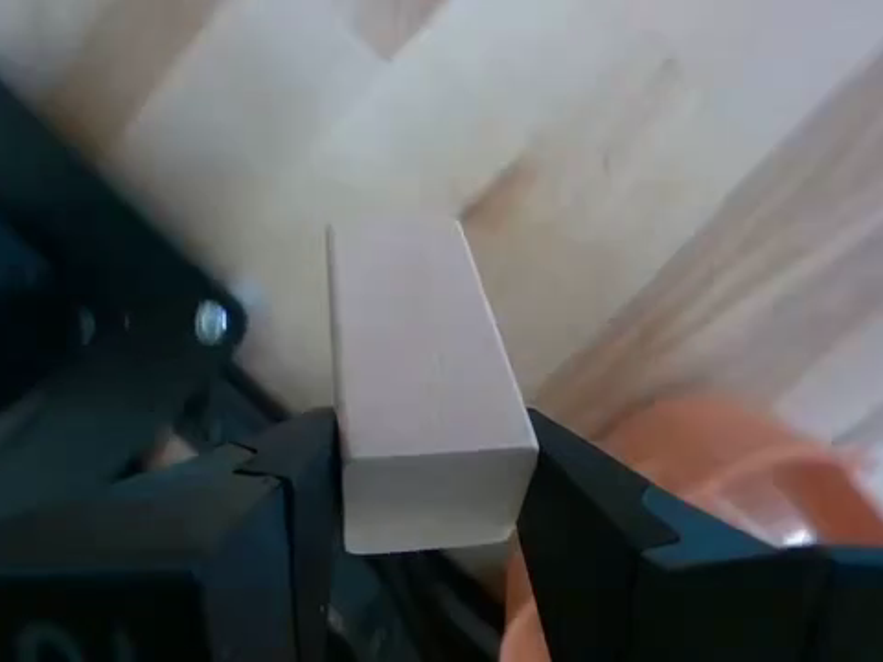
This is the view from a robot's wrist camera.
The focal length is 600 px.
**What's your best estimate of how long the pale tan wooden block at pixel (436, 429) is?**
It's about 6.4 centimetres long.

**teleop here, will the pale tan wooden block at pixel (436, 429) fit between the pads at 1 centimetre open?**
No.

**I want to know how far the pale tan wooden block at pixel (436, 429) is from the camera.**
Somewhere near 8.9 centimetres.

